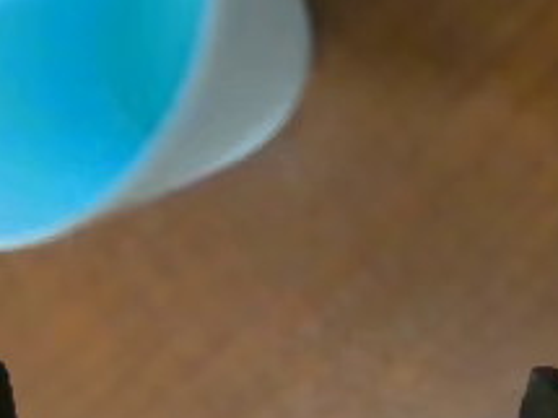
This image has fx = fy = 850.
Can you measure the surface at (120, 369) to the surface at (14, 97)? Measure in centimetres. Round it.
approx. 8 cm
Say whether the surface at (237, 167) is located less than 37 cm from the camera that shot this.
yes
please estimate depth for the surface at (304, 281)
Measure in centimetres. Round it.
approx. 19 cm
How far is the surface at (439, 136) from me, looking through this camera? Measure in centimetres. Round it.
approx. 18 cm
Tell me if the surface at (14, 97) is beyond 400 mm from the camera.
no
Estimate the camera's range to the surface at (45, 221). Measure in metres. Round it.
approx. 0.12 m
